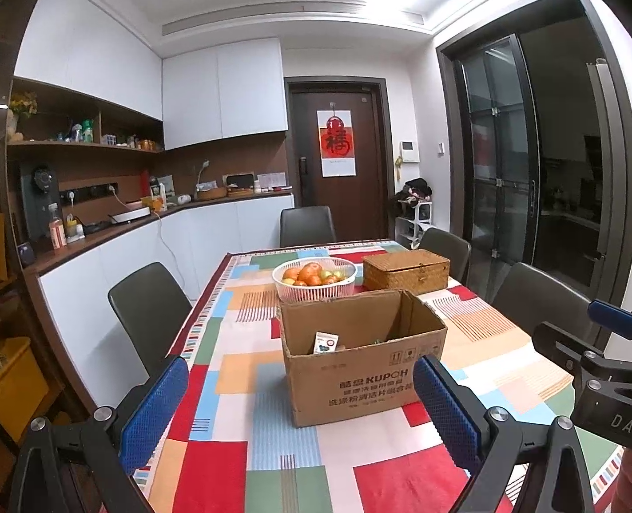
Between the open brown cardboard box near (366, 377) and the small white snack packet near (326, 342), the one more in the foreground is the open brown cardboard box.
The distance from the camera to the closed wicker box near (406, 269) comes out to 0.75 meters.
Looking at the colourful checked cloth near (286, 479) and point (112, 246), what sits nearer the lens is the colourful checked cloth near (286, 479).
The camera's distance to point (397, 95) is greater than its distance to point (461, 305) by 1.59 meters.
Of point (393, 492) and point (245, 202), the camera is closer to point (393, 492).
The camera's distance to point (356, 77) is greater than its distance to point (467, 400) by 2.09 meters.
